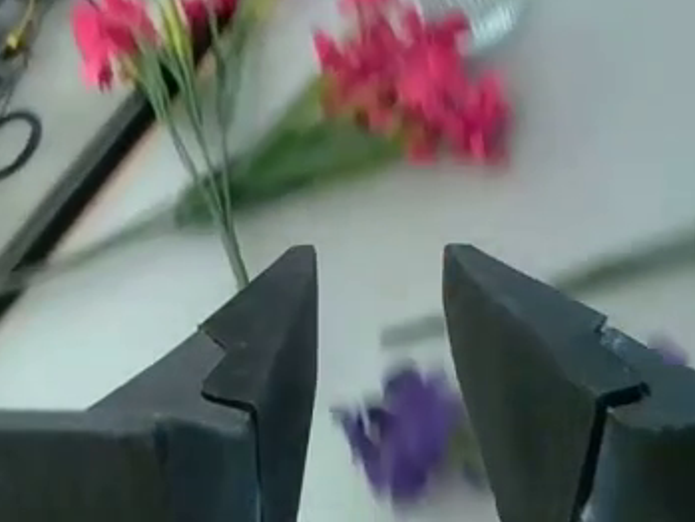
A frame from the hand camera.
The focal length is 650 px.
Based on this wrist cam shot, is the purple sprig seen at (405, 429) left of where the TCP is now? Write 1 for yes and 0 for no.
0
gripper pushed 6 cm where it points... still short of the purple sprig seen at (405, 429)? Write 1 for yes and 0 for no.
1
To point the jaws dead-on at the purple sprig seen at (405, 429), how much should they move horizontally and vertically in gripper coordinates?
2.2 cm to the right, 11.6 cm down
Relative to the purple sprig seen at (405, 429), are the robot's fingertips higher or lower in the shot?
higher
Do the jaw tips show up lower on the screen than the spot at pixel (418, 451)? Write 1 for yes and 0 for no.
0
